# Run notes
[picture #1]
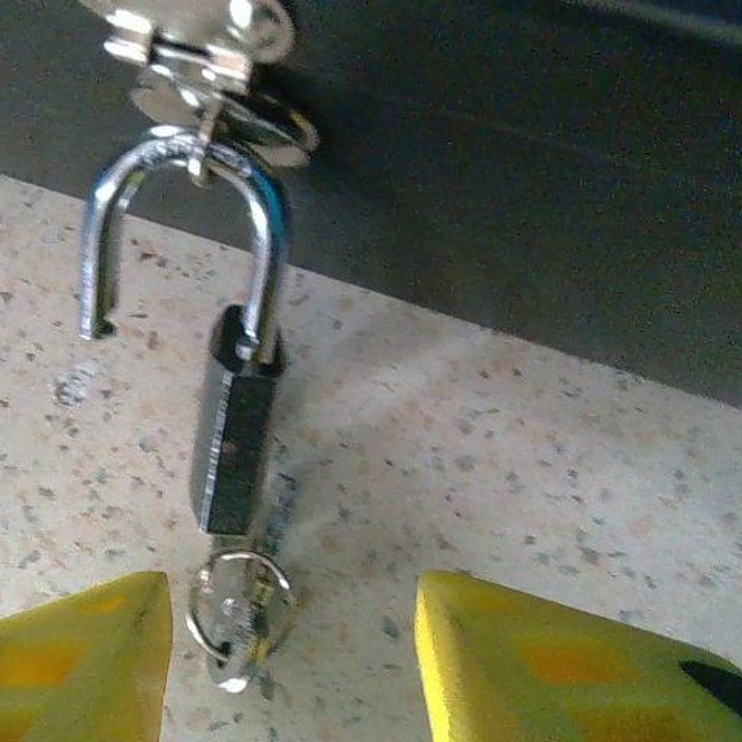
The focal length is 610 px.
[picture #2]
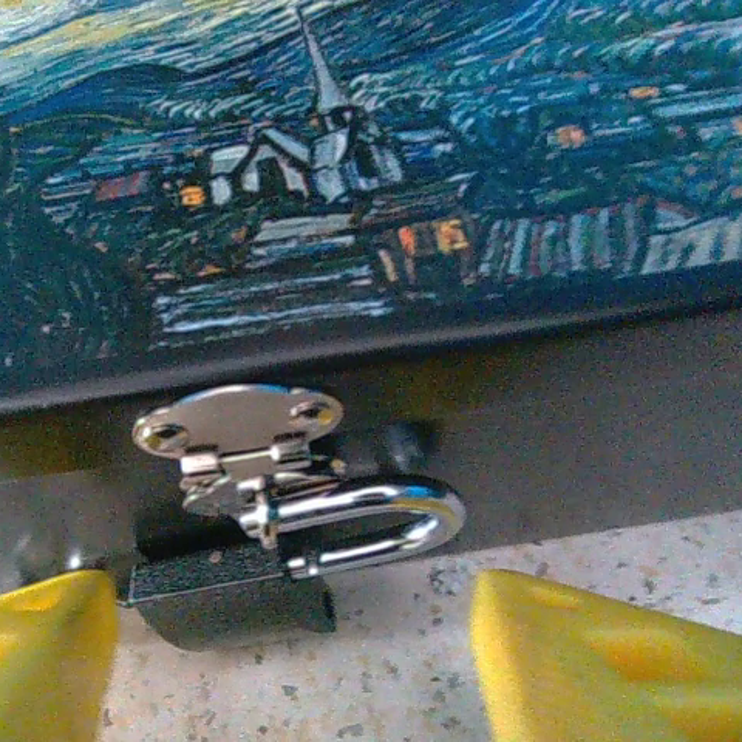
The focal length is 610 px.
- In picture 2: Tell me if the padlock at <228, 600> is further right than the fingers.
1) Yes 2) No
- 2) No
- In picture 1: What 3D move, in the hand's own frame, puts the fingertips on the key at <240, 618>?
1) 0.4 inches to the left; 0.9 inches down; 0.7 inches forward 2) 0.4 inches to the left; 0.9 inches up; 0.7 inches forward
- 1) 0.4 inches to the left; 0.9 inches down; 0.7 inches forward
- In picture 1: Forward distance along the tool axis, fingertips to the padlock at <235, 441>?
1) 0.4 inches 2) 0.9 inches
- 1) 0.4 inches
